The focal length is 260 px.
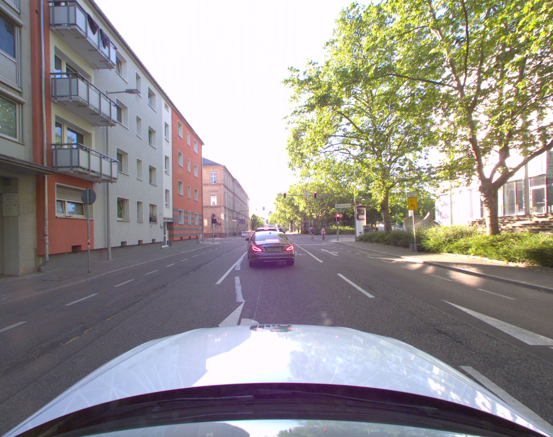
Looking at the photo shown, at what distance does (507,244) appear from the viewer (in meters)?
10.3

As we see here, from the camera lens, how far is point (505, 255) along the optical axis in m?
9.88

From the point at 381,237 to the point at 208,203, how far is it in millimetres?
35156

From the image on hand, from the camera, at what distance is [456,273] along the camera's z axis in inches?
347

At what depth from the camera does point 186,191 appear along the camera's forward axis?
25592 millimetres

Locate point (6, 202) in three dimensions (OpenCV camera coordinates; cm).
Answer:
(-942, -57, 857)

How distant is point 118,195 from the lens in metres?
14.1

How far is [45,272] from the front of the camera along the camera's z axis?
9.21 meters

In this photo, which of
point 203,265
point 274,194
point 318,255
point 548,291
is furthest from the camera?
point 274,194

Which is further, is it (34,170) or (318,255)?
(318,255)

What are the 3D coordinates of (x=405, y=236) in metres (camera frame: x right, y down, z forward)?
(8.34, 1.14, 17.01)

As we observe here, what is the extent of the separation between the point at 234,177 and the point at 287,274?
53148mm

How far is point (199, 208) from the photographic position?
3011 cm

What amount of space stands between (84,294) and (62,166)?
6230mm

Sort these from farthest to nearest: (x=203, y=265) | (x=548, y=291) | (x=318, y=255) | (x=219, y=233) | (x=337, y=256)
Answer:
(x=219, y=233) → (x=318, y=255) → (x=337, y=256) → (x=203, y=265) → (x=548, y=291)

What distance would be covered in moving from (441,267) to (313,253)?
22.8 feet

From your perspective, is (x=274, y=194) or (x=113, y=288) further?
(x=274, y=194)

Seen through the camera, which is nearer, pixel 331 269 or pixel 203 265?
pixel 331 269

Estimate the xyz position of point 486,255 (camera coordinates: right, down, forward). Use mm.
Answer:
(8622, 1495, 10853)

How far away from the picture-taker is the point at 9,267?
27.9 ft

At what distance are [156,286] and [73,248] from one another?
6702 mm

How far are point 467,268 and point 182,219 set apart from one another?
72.8 ft

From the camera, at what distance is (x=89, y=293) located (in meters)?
6.47
